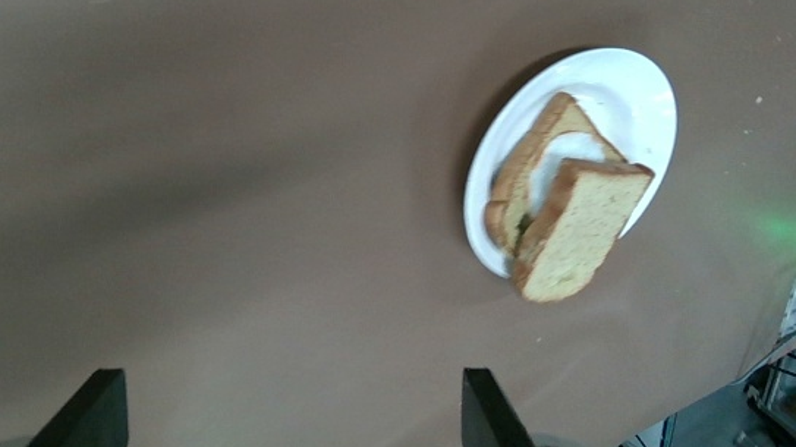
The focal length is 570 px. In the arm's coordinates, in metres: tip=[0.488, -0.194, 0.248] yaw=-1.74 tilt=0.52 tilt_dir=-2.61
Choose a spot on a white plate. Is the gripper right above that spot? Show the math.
White plate: at (622, 90)
Spot straight below the gripper: (179, 94)
Gap right in the picture: about 0.372 m
Gap up in the picture: about -0.044 m
Picture right, in the arm's axes = (cos(yaw), sin(yaw)) = (cos(-1.74), sin(-1.74)) = (-0.168, -0.986)
Picture up, in the arm's axes = (-sin(yaw), cos(yaw)) = (0.986, -0.168)
Move = gap right * picture right + gap up * picture up = 0.372 * (-0.168, -0.986) + (-0.044) * (0.986, -0.168) = (-0.106, -0.359) m
Target = tip + move = (0.488, -0.194) + (-0.106, -0.359) = (0.382, -0.553) m
Distance to move = sqrt((-0.106)^2 + (-0.359)^2) = 0.374 m
Lined up (within 0.02 m)? 0.374 >= 0.02, so no
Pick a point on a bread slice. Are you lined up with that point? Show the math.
Bread slice: at (572, 233)
Spot straight below the gripper: (179, 94)
Gap right in the picture: about 0.301 m
Gap up in the picture: about -0.148 m
Picture right, in the arm's axes = (cos(yaw), sin(yaw)) = (cos(-1.74), sin(-1.74)) = (-0.168, -0.986)
Picture up, in the arm's axes = (-sin(yaw), cos(yaw)) = (0.986, -0.168)
Move = gap right * picture right + gap up * picture up = 0.301 * (-0.168, -0.986) + (-0.148) * (0.986, -0.168) = (-0.196, -0.272) m
Target = tip + move = (0.488, -0.194) + (-0.196, -0.272) = (0.292, -0.466) m
Distance to move = sqrt((-0.196)^2 + (-0.272)^2) = 0.335 m
Lined up (within 0.02 m)? 0.335 >= 0.02, so no
